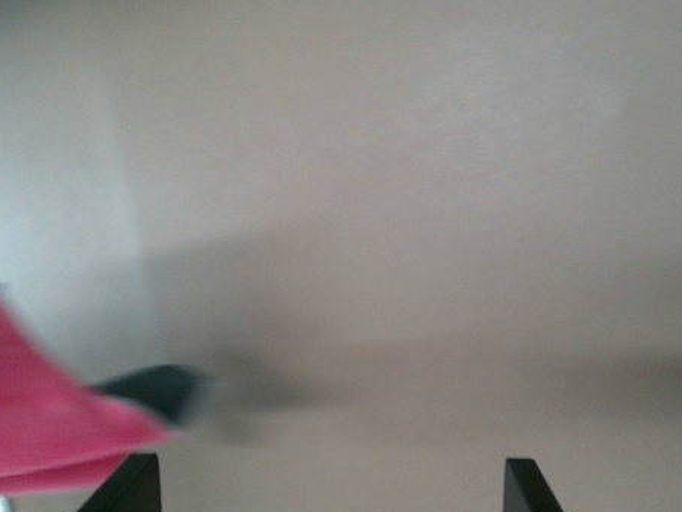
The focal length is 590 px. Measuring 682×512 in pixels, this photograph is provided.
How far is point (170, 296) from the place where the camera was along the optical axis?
22.70 inches

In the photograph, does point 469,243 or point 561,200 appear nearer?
point 561,200

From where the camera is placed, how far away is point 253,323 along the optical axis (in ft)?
1.74

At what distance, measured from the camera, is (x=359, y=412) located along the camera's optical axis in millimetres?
489

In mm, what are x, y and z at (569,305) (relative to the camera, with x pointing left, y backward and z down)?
(-156, -392, 34)

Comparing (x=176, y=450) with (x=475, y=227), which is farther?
(x=176, y=450)

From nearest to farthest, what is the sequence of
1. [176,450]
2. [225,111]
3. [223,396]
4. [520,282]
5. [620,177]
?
[620,177], [520,282], [225,111], [223,396], [176,450]

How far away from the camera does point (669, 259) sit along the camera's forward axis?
0.36 metres

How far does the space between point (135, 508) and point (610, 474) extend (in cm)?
36.0

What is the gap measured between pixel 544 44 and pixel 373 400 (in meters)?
0.30

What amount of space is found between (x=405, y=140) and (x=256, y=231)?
0.518 ft

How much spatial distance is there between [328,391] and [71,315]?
32.5 cm

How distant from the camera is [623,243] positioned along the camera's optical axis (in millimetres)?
369

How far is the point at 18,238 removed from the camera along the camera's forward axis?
0.68 metres

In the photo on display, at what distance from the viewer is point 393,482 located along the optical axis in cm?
48.3

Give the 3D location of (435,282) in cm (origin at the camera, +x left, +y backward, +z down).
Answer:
(-7.2, -43.8, 2.0)

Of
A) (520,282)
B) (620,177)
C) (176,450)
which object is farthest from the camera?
(176,450)

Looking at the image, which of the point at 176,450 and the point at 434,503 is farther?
the point at 176,450

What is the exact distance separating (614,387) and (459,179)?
0.18 m

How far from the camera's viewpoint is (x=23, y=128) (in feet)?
2.12

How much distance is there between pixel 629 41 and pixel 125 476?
0.36 metres

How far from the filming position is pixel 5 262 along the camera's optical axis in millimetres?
700

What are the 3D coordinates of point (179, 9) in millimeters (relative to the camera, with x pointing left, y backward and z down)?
(140, -518, -215)
